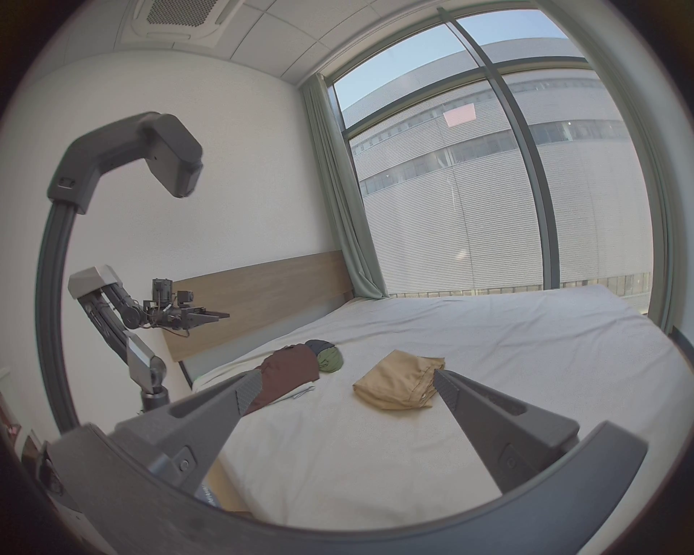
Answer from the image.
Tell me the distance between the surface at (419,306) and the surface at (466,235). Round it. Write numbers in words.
Sixty-three centimetres.
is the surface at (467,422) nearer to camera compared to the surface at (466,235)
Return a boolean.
True
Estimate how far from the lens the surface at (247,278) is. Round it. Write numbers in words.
One hundred seven centimetres.
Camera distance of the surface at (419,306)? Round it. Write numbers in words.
One hundred eighteen centimetres.
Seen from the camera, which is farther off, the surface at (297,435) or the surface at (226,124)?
The surface at (226,124).
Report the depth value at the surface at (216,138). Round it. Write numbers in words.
Ninety-six centimetres.
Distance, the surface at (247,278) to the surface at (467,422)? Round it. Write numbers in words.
One hundred twenty-one centimetres.
